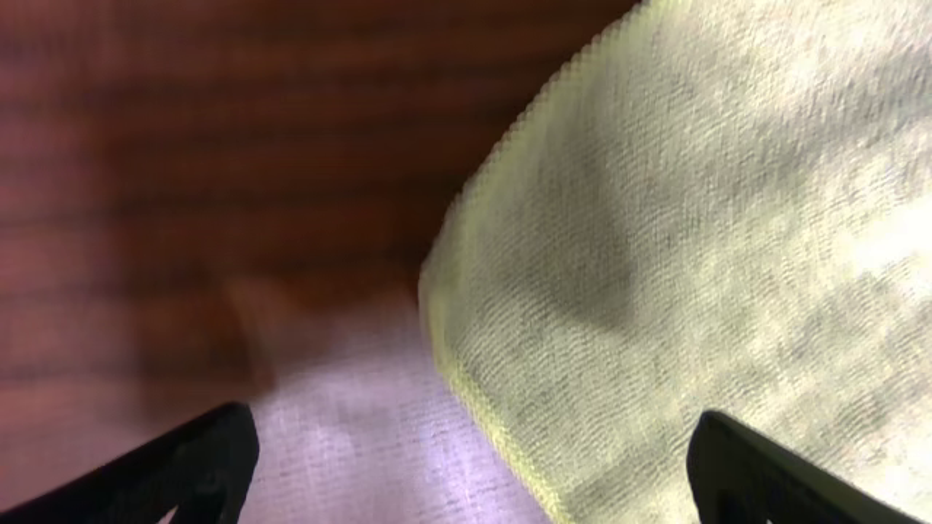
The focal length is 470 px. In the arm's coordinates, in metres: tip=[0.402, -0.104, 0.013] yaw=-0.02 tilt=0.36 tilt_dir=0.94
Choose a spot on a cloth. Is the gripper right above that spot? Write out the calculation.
Cloth: pixel (677, 271)
Going straight down, the gripper lands at: (447, 388)
Error right in the image ≈ 0.060 m
Error up in the image ≈ 0.027 m
Image right, in the arm's axes = (cos(yaw), sin(yaw)) = (cos(-0.02), sin(-0.02)) = (1.000, -0.020)
Image up, in the arm's axes = (-sin(yaw), cos(yaw)) = (0.020, 1.000)
Move = error right * image right + error up * image up = 0.060 * (1.000, -0.020) + 0.027 * (0.020, 1.000) = (0.061, 0.026) m
Target = tip + move = (0.402, -0.104) + (0.061, 0.026) = (0.463, -0.078) m
Length of the move = sqrt(0.061^2 + 0.026^2) = 0.066 m
Lined up (within 0.02 m)? 0.066 >= 0.02, so no
